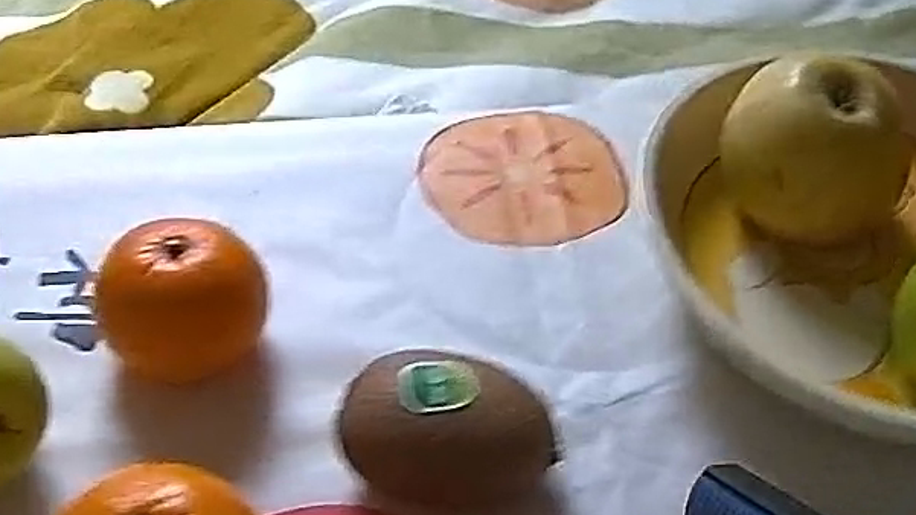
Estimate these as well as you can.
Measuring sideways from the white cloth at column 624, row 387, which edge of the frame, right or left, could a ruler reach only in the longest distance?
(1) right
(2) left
(2) left
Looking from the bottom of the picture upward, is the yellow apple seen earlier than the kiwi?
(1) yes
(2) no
(2) no
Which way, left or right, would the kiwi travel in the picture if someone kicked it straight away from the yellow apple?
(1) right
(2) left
(2) left
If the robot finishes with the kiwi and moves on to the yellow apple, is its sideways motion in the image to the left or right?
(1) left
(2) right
(2) right
